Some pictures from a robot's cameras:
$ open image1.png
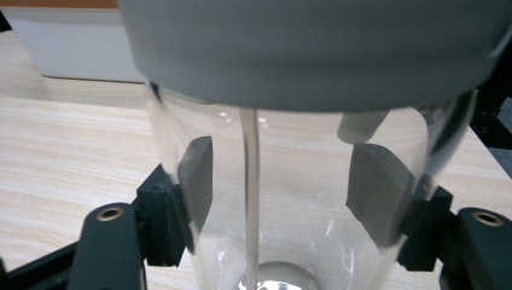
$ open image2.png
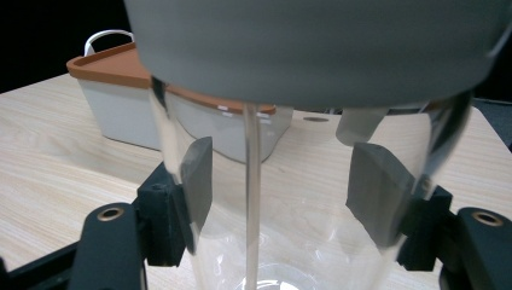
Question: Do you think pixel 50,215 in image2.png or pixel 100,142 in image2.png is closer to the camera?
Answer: pixel 50,215 in image2.png

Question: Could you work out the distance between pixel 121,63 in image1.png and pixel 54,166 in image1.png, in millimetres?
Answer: 158mm

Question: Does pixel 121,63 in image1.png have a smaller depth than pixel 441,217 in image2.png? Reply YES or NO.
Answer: NO

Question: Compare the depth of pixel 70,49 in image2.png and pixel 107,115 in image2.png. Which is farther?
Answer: pixel 70,49 in image2.png

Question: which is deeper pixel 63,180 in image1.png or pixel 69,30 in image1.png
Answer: pixel 69,30 in image1.png

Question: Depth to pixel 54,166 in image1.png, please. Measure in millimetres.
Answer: 201mm

